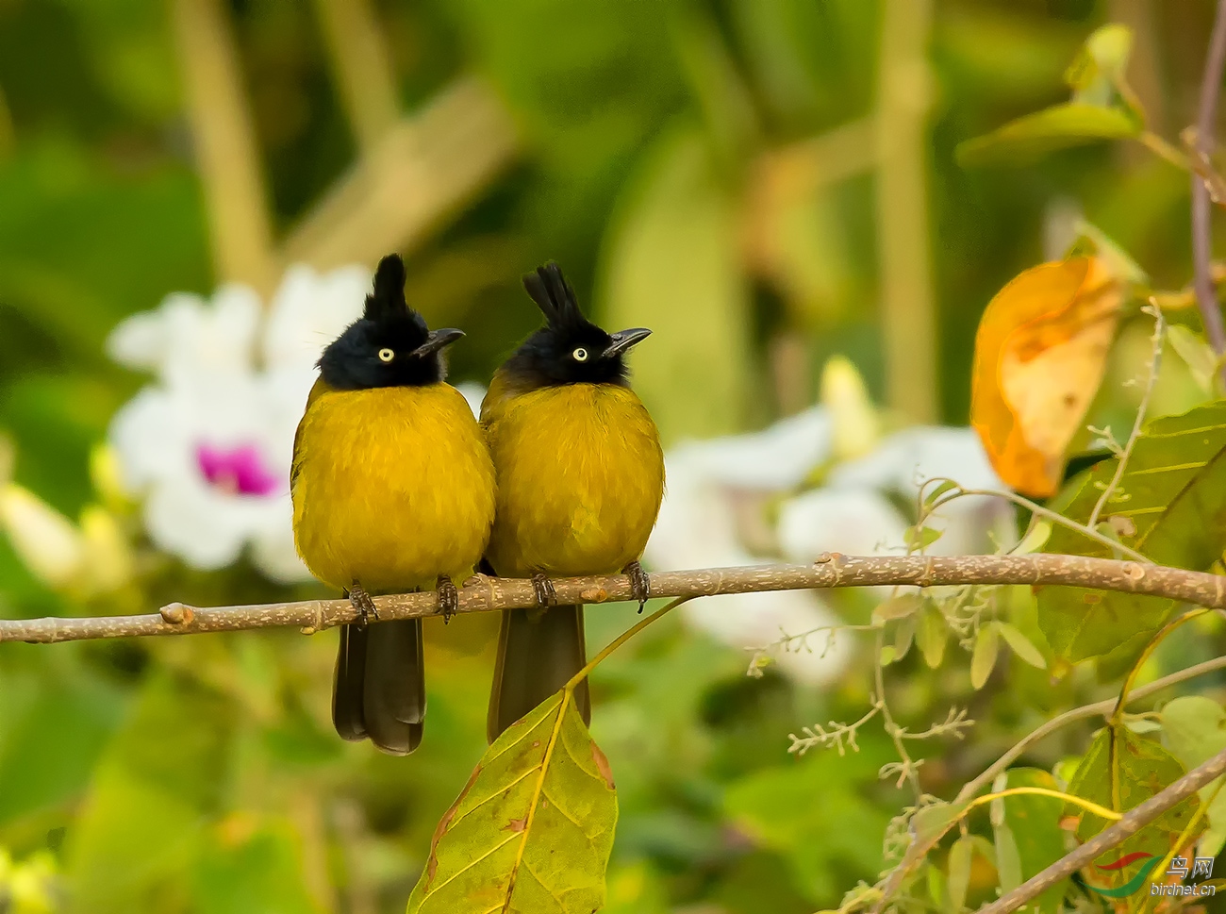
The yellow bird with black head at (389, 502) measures 7.3 cm across.
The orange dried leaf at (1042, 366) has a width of 4.2 cm.
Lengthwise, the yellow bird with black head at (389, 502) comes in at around 18.1 cm.
